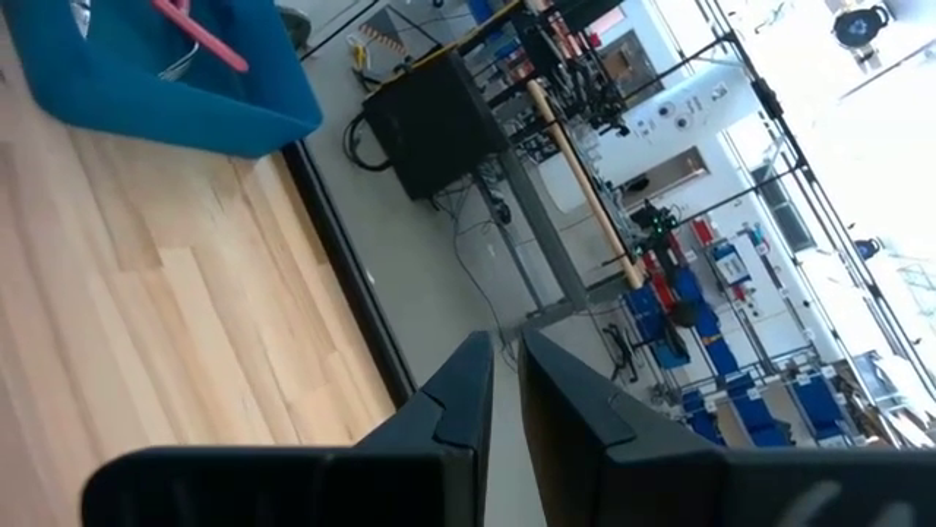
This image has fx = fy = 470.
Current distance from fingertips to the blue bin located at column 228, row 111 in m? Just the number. 0.311
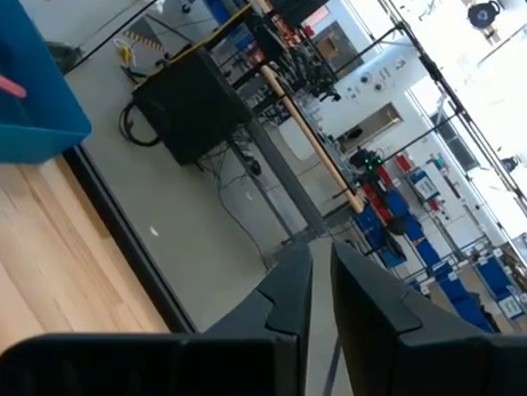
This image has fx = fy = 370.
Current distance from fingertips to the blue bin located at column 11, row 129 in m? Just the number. 0.344
